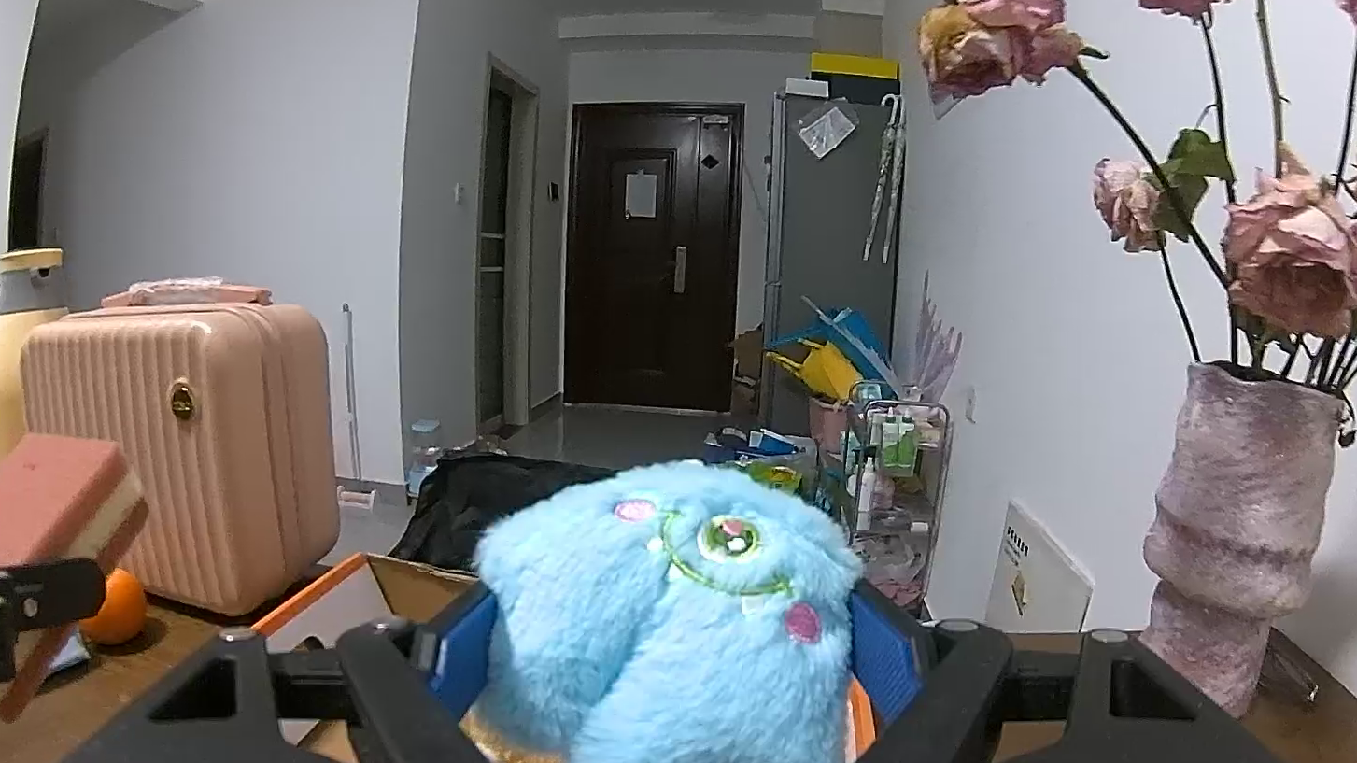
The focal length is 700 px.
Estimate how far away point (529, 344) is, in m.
4.14
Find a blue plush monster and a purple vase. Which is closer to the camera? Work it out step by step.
Blue plush monster: at (671, 631), depth ≈ 12.1 cm
Purple vase: at (1241, 501), depth ≈ 32.0 cm
Depths: 12.1 < 32.0
Answer: blue plush monster
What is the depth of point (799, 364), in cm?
272.9
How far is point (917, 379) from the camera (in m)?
2.30
